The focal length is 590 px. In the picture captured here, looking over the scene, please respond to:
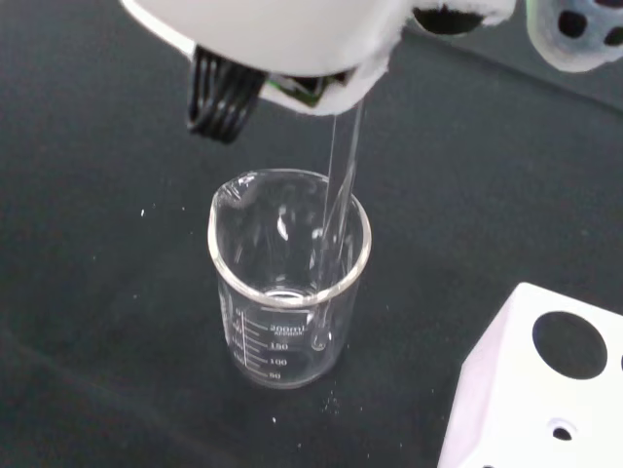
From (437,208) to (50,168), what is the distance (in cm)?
24.7

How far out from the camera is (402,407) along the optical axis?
0.999 feet

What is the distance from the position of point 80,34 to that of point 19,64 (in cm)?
5.1

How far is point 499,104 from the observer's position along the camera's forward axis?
439 millimetres

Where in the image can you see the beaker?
[289,279]

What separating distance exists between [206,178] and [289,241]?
11.0cm

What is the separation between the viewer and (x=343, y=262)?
0.273m

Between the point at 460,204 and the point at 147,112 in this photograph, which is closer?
the point at 460,204

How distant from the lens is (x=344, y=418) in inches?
11.76

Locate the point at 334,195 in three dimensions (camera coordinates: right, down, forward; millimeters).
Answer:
(9, -17, 263)

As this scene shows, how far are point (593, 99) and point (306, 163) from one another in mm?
226

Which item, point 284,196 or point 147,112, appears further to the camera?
point 147,112

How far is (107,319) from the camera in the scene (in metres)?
0.322

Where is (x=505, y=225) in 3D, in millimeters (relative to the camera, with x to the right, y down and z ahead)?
(120, -6, 375)

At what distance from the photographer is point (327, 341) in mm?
273

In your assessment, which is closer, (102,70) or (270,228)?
(270,228)

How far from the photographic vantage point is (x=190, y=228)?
1.178 ft

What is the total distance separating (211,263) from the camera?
0.346 meters
